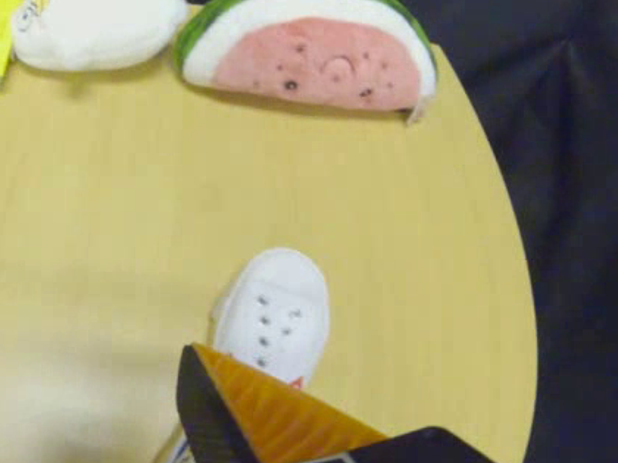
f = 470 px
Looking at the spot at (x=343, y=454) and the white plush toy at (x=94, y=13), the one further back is the white plush toy at (x=94, y=13).
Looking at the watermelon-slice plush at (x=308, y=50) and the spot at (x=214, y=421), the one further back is the watermelon-slice plush at (x=308, y=50).
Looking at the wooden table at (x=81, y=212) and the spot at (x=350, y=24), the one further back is the spot at (x=350, y=24).
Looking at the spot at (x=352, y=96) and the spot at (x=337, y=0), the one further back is the spot at (x=352, y=96).
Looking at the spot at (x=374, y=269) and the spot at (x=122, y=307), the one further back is the spot at (x=374, y=269).
